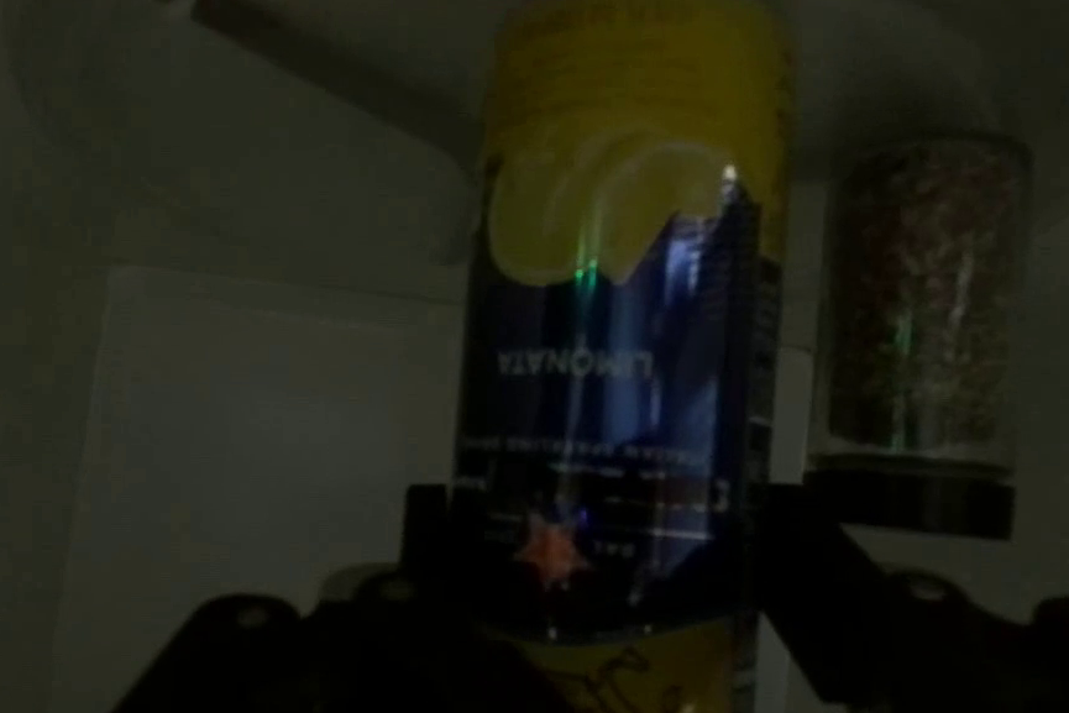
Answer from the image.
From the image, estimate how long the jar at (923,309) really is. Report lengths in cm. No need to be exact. approximately 9 centimetres
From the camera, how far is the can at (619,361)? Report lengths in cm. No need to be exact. approximately 14 centimetres
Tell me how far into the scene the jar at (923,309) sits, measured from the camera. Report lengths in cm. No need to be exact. approximately 20 centimetres
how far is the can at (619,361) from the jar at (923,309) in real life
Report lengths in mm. approximately 97 millimetres
